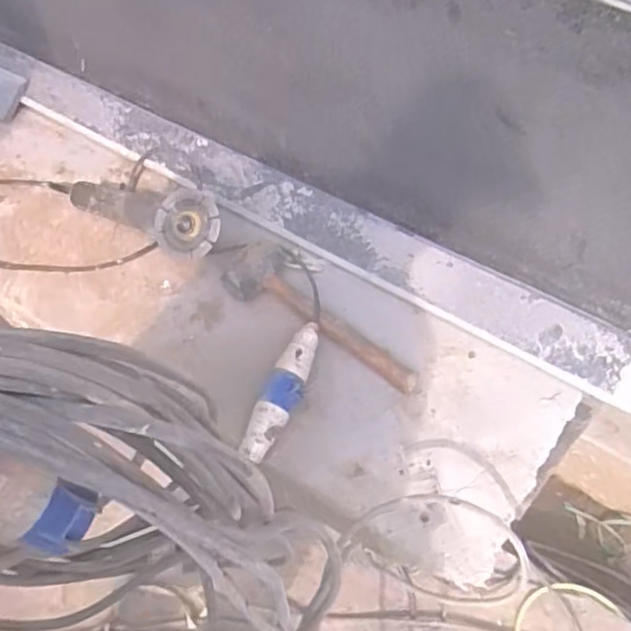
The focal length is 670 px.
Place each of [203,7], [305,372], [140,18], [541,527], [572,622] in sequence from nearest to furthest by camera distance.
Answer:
[305,372]
[203,7]
[140,18]
[572,622]
[541,527]

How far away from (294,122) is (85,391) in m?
0.843

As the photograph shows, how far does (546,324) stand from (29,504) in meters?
0.777

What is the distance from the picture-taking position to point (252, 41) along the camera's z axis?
1.025 meters

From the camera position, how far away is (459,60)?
2.773 ft

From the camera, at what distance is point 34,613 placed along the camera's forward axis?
4.264ft

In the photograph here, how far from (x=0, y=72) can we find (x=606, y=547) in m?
1.633

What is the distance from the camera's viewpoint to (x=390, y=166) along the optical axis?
40.62 inches

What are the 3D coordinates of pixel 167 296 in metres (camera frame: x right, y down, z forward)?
(-0.233, -0.029, 1.056)

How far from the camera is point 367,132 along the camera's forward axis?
1.010 meters

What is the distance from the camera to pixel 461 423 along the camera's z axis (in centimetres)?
93.2

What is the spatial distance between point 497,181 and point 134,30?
68.5 centimetres

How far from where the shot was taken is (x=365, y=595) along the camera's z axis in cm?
130.5

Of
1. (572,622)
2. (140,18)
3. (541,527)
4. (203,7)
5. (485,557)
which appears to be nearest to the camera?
(485,557)

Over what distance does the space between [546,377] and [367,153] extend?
429 mm

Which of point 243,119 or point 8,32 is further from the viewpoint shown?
point 8,32

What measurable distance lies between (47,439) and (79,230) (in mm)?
862

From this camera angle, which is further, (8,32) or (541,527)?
(541,527)

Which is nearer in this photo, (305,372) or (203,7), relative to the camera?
(305,372)

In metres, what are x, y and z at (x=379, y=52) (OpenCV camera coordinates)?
(0.087, -0.354, 0.904)

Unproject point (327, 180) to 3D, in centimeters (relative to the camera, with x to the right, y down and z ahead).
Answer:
(1.9, -22.5, 111.6)

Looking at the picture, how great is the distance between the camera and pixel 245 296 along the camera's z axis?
101.7 centimetres

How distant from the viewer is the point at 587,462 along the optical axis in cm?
152.2
